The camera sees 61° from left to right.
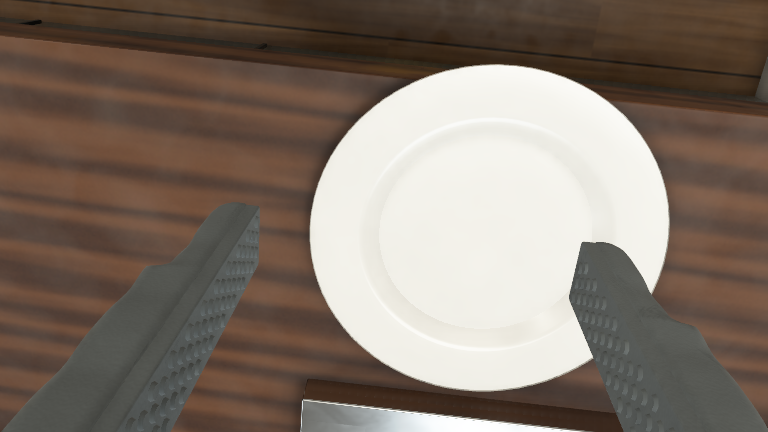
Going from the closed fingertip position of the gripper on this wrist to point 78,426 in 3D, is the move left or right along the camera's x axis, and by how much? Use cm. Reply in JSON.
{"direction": "left", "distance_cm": 4.9}

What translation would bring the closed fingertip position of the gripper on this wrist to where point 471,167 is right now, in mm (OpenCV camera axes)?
(59, -47, 336)

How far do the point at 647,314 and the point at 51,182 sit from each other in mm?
521

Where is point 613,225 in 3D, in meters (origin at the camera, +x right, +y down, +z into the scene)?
(0.178, 0.007, 0.506)

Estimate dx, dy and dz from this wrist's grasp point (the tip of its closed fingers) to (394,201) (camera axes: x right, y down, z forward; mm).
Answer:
(0, -21, 350)

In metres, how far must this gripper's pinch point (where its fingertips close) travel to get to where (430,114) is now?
0.324

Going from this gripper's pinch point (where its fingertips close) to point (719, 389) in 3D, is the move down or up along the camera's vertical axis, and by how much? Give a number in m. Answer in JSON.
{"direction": "down", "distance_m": 0.019}

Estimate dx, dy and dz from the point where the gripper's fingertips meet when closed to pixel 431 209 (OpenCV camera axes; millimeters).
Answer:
(29, -15, 351)

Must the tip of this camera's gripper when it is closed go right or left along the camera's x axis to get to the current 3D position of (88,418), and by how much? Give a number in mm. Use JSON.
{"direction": "left", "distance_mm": 48}

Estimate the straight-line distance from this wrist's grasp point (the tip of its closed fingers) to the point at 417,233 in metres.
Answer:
0.361

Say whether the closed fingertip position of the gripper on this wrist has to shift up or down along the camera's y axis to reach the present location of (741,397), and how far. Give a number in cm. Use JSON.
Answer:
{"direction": "down", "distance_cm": 2.0}

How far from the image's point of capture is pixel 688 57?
1352 mm

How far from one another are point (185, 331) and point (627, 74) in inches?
55.44

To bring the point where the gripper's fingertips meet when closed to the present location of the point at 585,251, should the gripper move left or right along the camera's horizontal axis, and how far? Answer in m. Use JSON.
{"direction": "right", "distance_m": 0.041}

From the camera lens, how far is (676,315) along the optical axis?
0.548 meters

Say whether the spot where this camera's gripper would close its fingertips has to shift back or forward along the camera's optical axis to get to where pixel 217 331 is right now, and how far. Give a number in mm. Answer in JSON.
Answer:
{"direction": "back", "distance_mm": 32}

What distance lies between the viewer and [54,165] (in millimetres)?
528

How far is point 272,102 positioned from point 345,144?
6.6 cm

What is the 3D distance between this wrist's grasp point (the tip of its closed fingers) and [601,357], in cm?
5.2

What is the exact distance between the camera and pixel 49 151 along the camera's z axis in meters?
0.524
